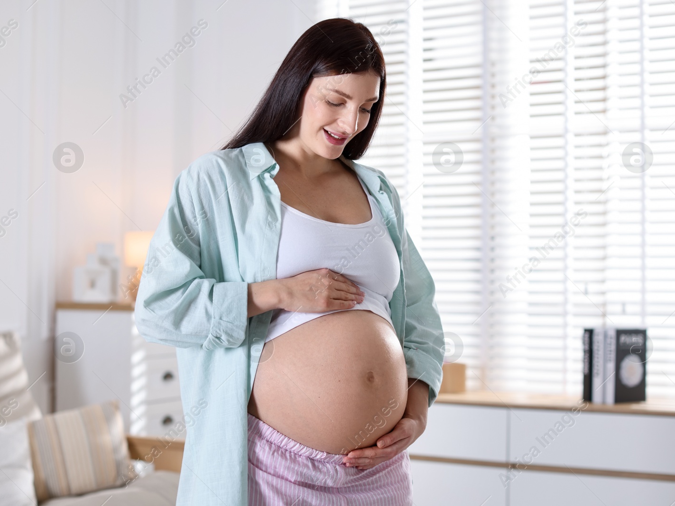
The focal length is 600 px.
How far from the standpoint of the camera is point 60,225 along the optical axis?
267cm

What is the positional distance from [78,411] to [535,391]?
1663 millimetres

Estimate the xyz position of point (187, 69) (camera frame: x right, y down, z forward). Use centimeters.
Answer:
(-72, -88, 289)

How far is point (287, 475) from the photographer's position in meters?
0.84

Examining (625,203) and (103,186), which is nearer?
(625,203)

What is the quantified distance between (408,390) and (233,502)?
35 centimetres

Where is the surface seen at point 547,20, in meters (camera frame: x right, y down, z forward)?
(0.84, -0.94, 2.38)

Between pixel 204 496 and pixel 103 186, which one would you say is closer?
pixel 204 496

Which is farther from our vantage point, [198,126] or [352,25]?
[198,126]

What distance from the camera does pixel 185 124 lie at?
292 centimetres

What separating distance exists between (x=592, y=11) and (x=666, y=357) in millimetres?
1360

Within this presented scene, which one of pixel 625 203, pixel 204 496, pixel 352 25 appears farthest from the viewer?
pixel 625 203

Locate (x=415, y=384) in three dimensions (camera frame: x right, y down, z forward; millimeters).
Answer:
(134, 226, 1020)

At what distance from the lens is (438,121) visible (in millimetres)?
2505

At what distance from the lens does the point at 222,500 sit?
0.81 metres

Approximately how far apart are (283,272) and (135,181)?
89.9 inches

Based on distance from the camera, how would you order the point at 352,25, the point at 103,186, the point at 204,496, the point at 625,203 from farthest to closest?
1. the point at 103,186
2. the point at 625,203
3. the point at 352,25
4. the point at 204,496

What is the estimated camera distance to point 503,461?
2052 millimetres

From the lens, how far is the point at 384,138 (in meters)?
2.56

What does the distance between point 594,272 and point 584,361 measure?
40 centimetres

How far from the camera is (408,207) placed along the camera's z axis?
2.54 m

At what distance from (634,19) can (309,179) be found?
189cm

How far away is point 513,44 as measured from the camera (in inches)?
95.3
